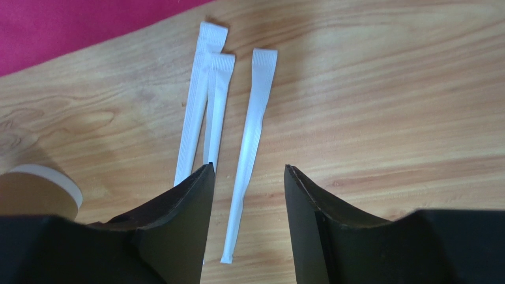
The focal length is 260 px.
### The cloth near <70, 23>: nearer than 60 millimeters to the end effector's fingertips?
Nope.

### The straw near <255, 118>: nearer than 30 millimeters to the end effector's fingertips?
Nope.

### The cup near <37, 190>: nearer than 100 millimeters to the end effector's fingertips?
Nope.

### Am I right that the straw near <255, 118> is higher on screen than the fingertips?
Yep.

